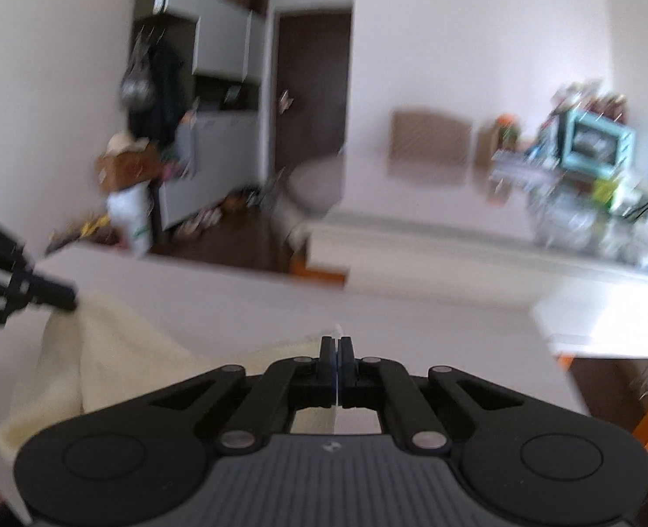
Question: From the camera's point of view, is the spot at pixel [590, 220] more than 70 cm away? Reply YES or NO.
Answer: NO

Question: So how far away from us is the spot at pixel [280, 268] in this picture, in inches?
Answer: around 75.8 in

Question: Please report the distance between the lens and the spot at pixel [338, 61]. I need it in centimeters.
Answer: around 286.1 cm

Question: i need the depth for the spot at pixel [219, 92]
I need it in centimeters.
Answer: around 277.2 cm

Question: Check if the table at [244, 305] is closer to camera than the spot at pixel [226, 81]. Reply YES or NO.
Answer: YES

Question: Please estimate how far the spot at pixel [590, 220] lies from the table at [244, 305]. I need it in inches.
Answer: around 21.9 in

